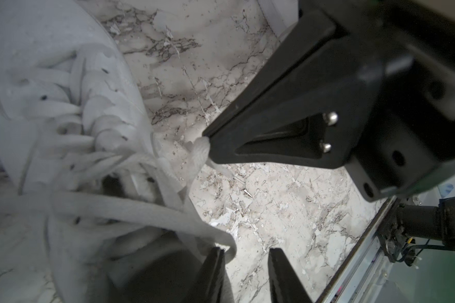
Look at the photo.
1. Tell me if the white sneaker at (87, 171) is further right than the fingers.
no
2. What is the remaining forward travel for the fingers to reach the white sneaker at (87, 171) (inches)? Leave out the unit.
0.3
